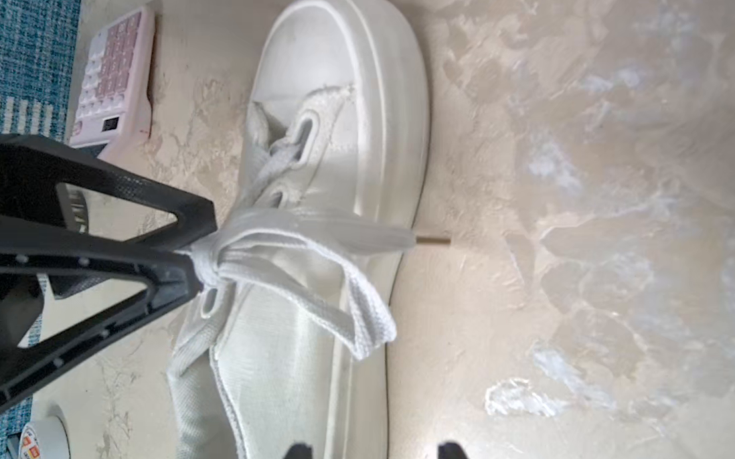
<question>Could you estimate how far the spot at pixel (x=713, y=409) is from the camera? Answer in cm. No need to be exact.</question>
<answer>14cm.</answer>
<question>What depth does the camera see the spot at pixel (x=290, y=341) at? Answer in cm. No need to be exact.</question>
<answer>18cm.</answer>
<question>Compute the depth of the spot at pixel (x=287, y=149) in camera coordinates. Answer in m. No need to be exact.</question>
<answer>0.19m.</answer>
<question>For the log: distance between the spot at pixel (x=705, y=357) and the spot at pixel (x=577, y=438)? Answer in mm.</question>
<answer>52mm.</answer>
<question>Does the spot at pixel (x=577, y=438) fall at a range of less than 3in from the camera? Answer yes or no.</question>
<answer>No.</answer>
